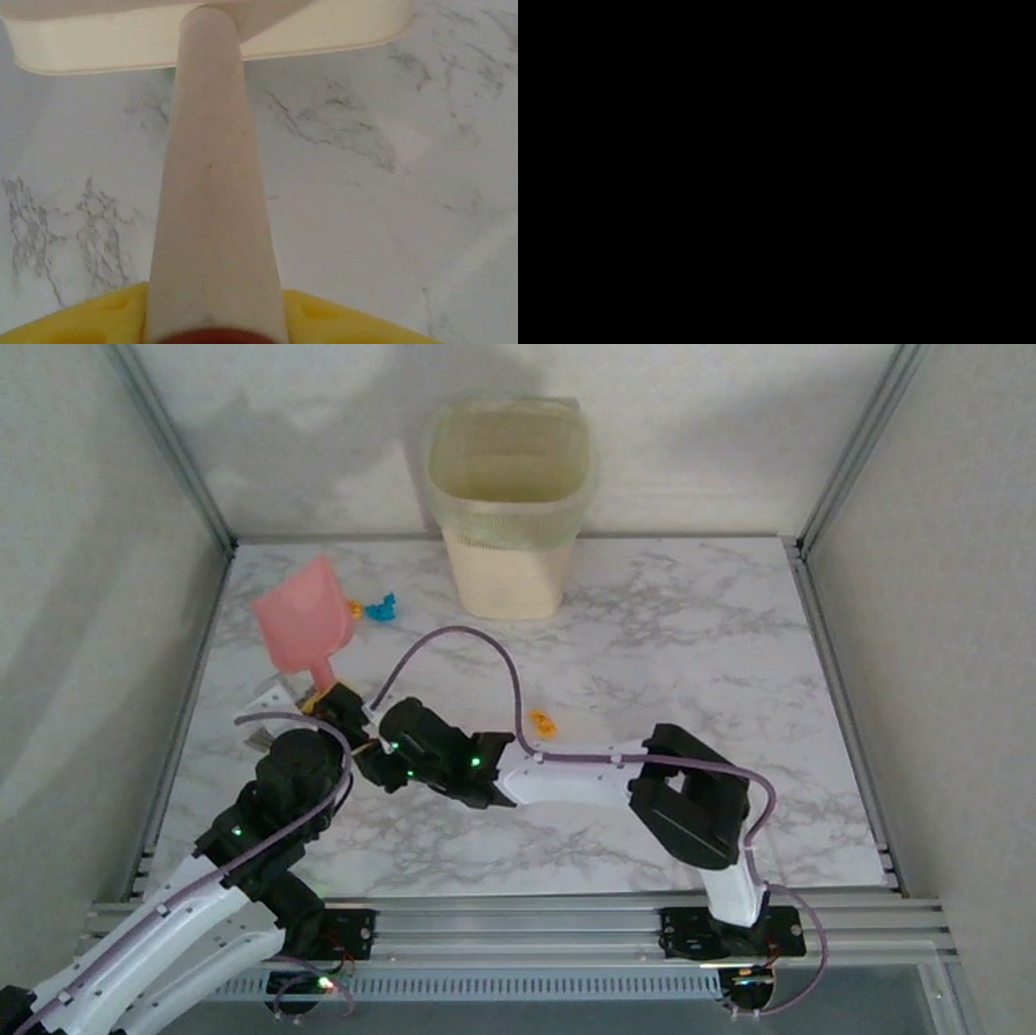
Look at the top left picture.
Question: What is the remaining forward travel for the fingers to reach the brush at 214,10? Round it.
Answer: 4in

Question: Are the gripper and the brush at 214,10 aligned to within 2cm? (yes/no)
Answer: no

